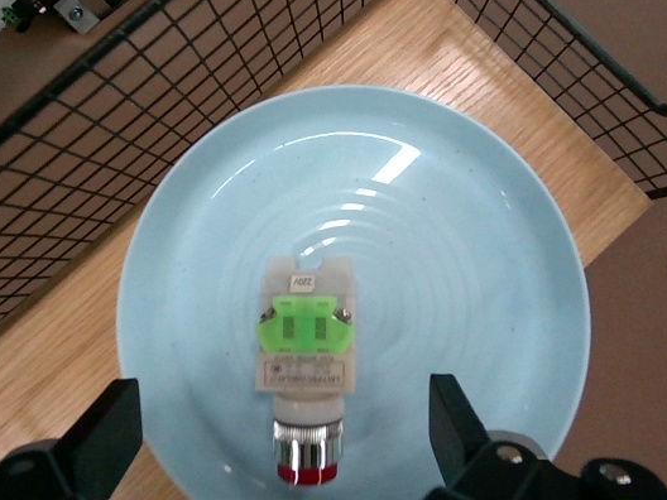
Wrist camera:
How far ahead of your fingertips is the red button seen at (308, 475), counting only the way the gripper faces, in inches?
I'd say 0.4 inches.
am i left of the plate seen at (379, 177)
Yes
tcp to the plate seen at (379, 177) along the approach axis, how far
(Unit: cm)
About 5.8 centimeters, forward only.
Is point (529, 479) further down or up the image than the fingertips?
Point (529, 479) is further down in the image.
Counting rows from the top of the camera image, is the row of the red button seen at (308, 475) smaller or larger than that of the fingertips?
The row number is larger for the red button seen at (308, 475).
